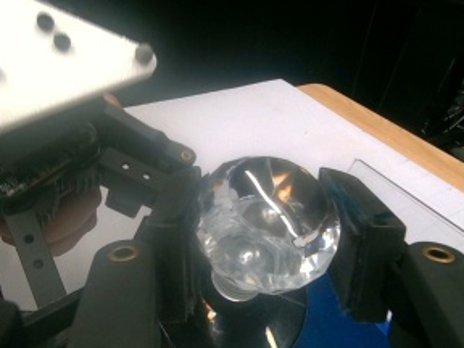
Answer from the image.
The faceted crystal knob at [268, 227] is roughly 3.5 cm across.
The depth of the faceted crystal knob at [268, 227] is 8.6 cm.
